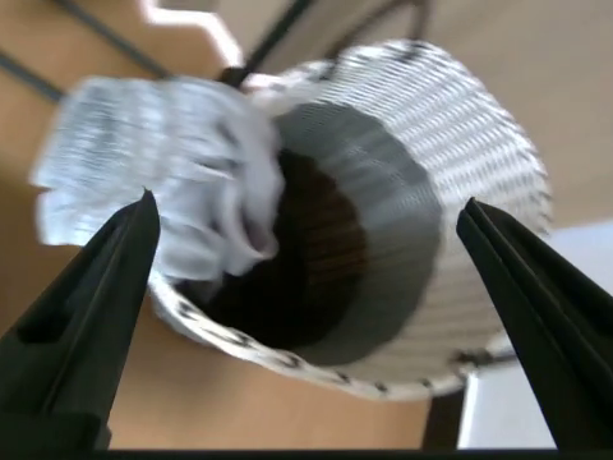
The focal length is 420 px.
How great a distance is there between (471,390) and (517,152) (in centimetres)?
61.0

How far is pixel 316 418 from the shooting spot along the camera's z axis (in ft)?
2.570

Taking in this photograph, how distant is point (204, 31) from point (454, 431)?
3.295ft

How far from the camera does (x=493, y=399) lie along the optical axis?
2.993 feet

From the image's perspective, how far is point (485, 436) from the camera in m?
0.886

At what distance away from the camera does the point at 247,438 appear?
702mm

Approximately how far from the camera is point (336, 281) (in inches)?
30.39

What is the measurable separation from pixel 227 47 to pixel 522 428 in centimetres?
97.0

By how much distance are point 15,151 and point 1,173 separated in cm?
3.9

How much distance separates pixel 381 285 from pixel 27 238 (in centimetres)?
54.9

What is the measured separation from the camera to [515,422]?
0.857 metres

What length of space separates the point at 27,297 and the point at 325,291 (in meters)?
0.488

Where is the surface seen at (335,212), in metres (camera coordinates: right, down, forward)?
(0.053, -0.032, 0.791)

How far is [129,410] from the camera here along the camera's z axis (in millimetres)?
614

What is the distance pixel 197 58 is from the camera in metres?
0.786

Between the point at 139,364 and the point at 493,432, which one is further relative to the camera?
the point at 493,432

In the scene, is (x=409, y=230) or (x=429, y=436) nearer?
(x=409, y=230)

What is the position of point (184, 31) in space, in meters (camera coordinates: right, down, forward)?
(-0.236, -0.384, 0.780)

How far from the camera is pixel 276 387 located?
747 millimetres

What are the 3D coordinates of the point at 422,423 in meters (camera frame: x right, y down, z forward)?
(0.266, 0.448, 0.970)

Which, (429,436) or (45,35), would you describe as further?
(429,436)
